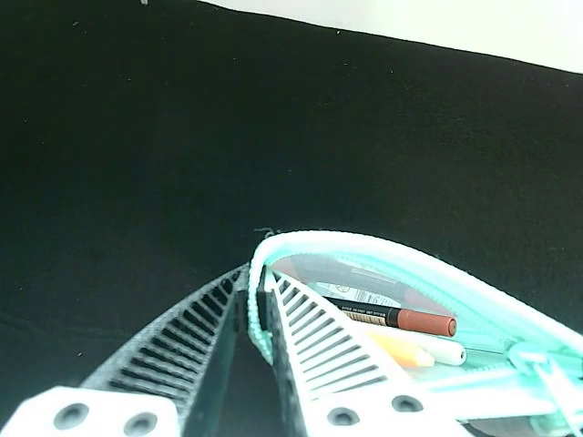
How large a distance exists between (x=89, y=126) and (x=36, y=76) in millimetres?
54

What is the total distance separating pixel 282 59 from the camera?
31.8cm

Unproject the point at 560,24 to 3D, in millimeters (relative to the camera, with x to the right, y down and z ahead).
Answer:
(228, -166, 347)

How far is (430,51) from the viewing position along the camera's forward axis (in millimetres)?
332

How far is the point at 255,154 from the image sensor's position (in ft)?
1.002

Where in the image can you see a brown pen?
(392, 319)

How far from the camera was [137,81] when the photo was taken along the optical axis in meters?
0.305

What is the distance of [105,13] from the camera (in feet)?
1.016

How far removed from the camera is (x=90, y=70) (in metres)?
0.302

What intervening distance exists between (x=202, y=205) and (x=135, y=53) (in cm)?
12.6

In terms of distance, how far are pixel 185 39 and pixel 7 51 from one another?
0.128 m

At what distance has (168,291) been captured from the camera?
283mm

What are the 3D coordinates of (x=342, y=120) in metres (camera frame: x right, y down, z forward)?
(0.039, -0.076, 0.316)

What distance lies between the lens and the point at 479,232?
1.026ft

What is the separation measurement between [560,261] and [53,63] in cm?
40.6
